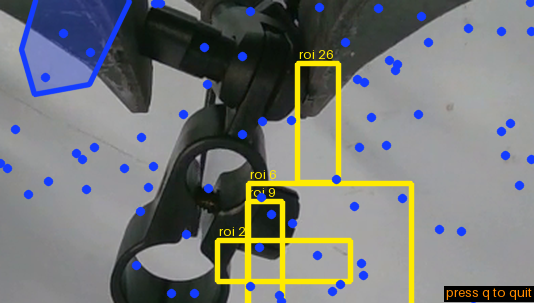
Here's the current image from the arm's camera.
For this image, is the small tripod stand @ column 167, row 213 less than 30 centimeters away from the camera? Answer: yes
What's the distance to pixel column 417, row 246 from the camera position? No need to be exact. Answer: 37 centimeters
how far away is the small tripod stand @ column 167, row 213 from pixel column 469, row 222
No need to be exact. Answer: 28 centimeters
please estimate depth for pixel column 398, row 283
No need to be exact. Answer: 37 centimeters
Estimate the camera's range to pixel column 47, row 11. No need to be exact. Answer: 8 centimeters
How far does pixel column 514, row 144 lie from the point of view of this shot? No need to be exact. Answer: 36 centimeters
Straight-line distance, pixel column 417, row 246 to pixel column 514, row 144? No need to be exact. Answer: 8 centimeters
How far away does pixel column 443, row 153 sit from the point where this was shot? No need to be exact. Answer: 35 centimeters
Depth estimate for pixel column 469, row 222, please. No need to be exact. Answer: 37 centimeters
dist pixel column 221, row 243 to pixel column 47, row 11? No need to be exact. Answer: 7 centimeters
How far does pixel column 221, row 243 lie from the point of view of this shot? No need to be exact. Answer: 13 centimeters
